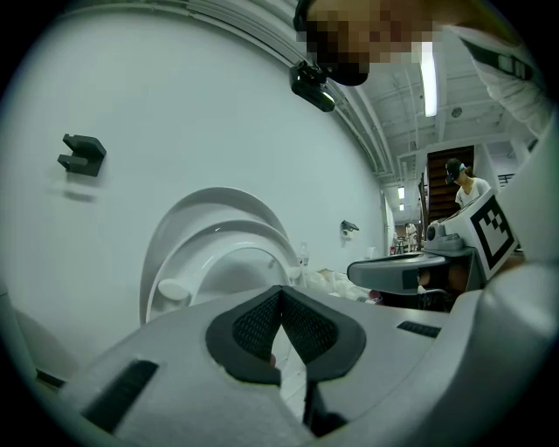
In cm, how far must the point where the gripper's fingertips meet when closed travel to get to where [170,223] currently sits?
22.3

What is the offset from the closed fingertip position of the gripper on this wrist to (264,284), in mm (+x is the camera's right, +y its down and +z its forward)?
(-46, 108, 214)

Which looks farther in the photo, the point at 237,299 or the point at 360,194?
the point at 360,194

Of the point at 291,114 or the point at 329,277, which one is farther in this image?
the point at 291,114

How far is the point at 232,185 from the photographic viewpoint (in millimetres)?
530

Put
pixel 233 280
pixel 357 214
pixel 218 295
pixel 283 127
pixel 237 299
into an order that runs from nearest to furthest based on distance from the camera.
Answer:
1. pixel 237 299
2. pixel 218 295
3. pixel 233 280
4. pixel 283 127
5. pixel 357 214

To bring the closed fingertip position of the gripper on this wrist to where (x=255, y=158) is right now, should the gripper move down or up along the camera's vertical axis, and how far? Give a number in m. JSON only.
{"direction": "up", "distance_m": 0.369}

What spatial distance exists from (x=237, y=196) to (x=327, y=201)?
0.878 metres

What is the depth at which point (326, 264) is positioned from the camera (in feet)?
3.120

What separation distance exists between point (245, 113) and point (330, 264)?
1.166 meters

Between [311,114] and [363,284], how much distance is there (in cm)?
144.9

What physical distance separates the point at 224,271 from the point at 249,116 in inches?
29.88

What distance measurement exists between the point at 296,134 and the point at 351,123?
1360 millimetres

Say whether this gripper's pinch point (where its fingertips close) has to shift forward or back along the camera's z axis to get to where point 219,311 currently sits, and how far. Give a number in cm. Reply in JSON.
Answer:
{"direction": "back", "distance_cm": 4.5}

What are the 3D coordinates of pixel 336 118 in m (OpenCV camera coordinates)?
(0.821, -1.477, 1.502)

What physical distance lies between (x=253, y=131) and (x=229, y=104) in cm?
18.5

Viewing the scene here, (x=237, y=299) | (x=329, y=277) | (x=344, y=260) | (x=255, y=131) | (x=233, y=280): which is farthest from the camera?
(x=344, y=260)

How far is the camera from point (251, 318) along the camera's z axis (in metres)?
0.069

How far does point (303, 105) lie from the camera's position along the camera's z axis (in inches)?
38.45

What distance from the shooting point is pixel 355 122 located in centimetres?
155.4

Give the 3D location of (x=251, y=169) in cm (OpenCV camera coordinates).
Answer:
(-12.7, -25.0, 59.7)

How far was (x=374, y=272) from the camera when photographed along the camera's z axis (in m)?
0.109

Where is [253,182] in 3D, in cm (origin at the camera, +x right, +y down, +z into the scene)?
(-11.7, -18.9, 60.0)

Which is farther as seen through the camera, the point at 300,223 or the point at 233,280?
the point at 300,223

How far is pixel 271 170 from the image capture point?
67.1 centimetres

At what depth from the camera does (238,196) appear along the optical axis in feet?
1.013

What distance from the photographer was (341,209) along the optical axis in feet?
3.921
